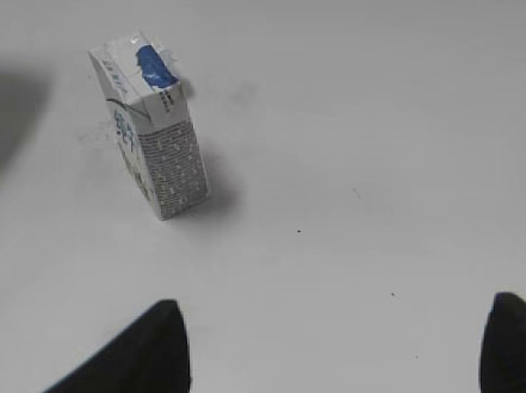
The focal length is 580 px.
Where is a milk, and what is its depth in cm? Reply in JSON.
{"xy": [153, 126], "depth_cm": 34.2}
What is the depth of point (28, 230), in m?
0.396
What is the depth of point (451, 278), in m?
0.377
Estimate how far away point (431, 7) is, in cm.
56.7
